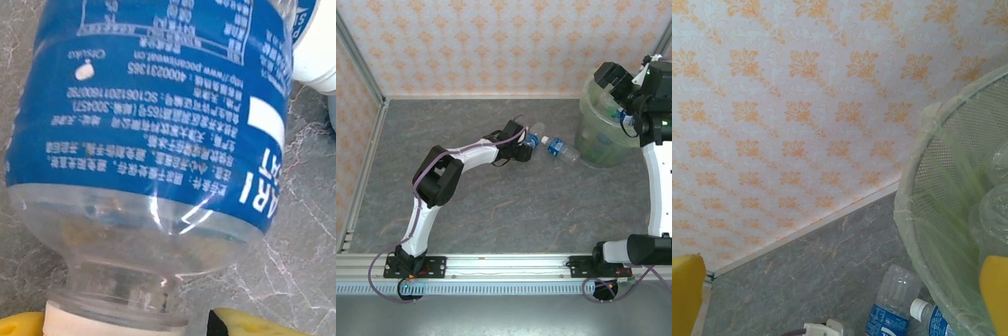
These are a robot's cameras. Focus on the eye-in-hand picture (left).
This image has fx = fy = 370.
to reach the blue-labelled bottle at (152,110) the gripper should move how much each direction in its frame right 0.4 cm / up 5.8 cm / back 0.9 cm
